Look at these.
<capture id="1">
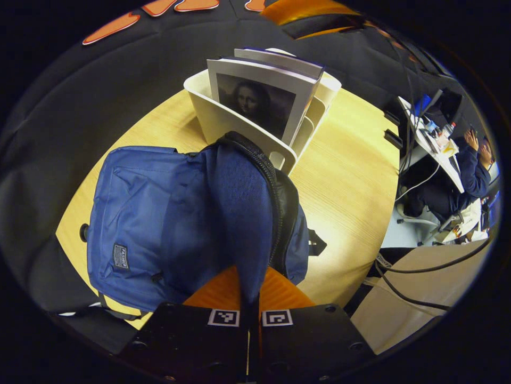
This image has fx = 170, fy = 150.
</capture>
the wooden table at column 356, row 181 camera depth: 36.7 centimeters.
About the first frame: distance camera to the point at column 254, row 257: 10.6 centimeters.
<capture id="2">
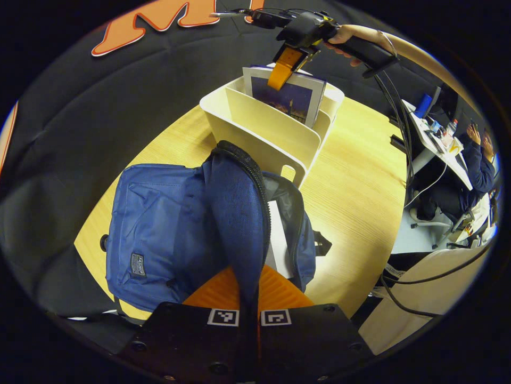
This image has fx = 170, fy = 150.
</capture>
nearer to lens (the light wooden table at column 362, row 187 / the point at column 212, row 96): The point at column 212, row 96.
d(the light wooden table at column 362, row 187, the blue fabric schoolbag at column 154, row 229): 47.9 centimeters.
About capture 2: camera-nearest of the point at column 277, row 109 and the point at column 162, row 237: The point at column 162, row 237.
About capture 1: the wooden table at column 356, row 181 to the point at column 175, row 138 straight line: 46.3 centimeters.
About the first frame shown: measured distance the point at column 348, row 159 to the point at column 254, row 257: 39.6 centimeters.
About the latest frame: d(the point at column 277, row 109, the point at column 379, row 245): 42.1 centimeters.
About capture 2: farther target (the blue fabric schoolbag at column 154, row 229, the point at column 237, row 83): The point at column 237, row 83.
